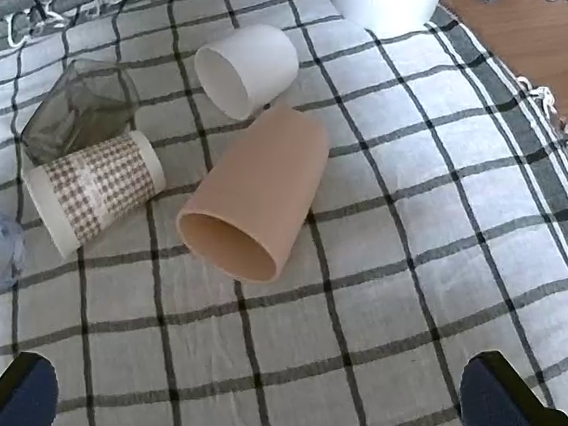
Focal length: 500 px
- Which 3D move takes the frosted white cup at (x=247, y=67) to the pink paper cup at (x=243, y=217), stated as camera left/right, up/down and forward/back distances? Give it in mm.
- 1 millimeter left / 114 millimeters down / 82 millimeters back
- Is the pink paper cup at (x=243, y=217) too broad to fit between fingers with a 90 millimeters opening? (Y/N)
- N
